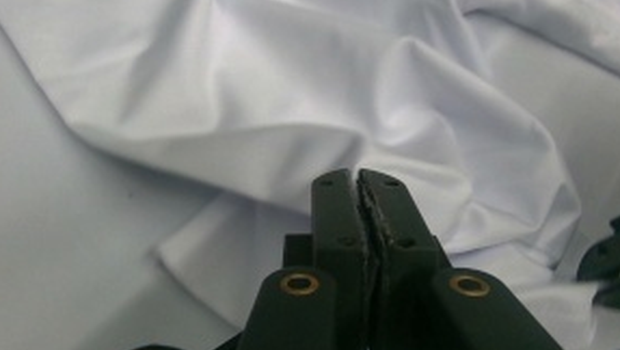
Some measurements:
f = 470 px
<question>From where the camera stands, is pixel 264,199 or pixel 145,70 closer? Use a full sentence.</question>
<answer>Checking pixel 264,199 against pixel 145,70, the one with less depth is pixel 264,199.</answer>
